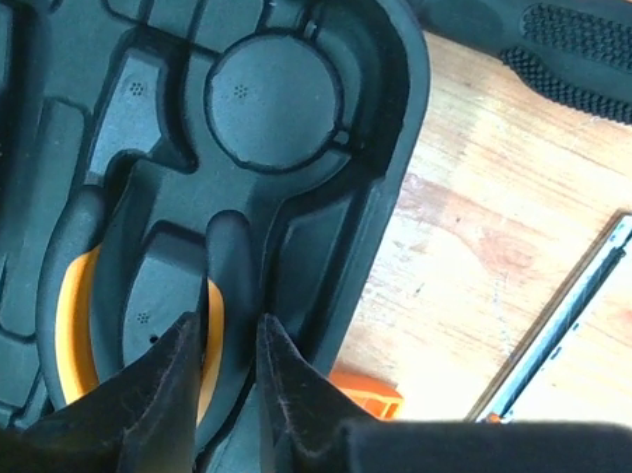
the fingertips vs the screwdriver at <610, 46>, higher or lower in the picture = lower
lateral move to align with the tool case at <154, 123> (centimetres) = 1.9 to the left
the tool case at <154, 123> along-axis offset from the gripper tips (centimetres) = 3.9
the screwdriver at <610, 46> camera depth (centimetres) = 12.4
